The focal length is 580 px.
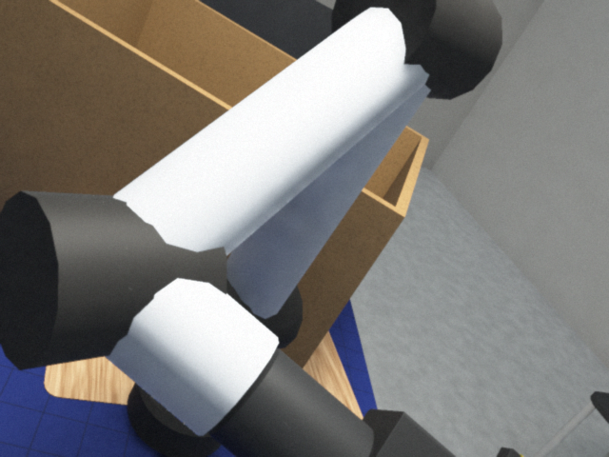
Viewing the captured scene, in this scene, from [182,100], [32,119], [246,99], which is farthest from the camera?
[32,119]

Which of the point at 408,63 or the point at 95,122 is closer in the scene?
the point at 408,63

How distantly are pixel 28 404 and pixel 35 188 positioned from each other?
0.658 ft

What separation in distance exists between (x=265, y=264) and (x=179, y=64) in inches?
18.68

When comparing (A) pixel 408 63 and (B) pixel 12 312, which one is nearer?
(B) pixel 12 312

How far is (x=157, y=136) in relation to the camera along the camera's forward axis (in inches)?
18.70

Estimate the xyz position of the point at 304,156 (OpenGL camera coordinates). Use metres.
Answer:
(0.000, 0.032, -0.255)

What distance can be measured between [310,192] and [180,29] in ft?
1.603

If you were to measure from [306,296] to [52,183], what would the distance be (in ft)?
0.819

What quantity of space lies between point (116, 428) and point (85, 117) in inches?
9.97

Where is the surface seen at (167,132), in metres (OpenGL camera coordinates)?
(-0.111, 0.078, -0.471)

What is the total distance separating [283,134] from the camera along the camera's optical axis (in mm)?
249

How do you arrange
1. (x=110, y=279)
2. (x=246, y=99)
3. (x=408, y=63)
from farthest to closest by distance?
(x=408, y=63) → (x=246, y=99) → (x=110, y=279)

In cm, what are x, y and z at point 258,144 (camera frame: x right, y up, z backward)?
(-2.0, 3.6, -24.4)

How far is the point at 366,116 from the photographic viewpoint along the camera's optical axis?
0.903ft

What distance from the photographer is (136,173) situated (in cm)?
49.2

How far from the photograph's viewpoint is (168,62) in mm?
759

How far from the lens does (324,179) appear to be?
338 mm

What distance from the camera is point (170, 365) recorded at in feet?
0.705

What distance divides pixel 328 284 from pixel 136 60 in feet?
0.777

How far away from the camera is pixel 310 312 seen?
49.4cm

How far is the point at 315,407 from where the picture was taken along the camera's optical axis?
8.96 inches
